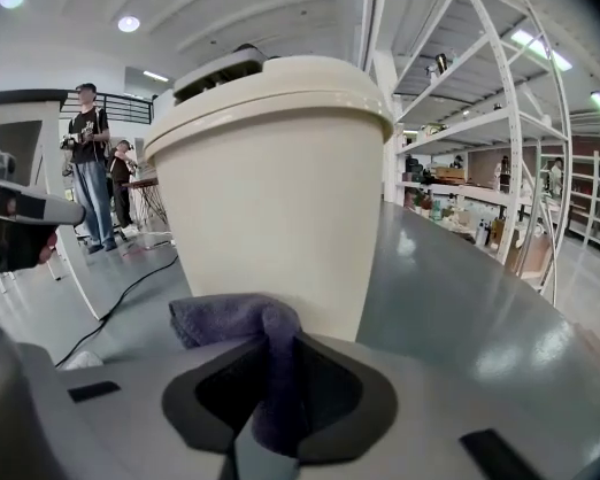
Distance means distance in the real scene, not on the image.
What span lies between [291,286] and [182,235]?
9.6cm

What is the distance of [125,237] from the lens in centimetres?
161.4

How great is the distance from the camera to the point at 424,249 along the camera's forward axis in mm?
810

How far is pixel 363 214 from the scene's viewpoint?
118mm

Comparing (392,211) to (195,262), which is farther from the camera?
(392,211)

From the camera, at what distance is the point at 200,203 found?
10.3cm

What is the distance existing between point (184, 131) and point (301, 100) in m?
0.073

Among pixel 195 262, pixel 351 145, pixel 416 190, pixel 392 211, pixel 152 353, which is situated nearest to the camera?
pixel 351 145

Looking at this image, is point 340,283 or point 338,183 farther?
point 340,283

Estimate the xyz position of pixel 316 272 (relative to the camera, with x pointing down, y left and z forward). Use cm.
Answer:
(2.3, -1.2, 11.8)

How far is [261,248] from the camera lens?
0.358ft

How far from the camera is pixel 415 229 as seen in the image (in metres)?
1.151

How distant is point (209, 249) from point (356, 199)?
0.353ft

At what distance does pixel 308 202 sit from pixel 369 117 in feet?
0.222

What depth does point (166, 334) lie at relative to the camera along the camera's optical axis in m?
0.342

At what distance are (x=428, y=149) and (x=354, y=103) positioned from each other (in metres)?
2.300

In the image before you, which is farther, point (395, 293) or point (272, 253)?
point (395, 293)

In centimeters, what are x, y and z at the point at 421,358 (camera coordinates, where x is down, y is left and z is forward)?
(24.6, -26.4, 28.6)

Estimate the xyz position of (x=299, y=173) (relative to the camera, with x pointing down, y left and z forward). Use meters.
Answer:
(-0.037, 0.000, 0.094)

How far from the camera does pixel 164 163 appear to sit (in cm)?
10.0

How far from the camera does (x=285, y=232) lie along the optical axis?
0.105 m

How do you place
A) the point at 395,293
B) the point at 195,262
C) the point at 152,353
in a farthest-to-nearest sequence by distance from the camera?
1. the point at 395,293
2. the point at 152,353
3. the point at 195,262

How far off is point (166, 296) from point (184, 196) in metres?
0.619
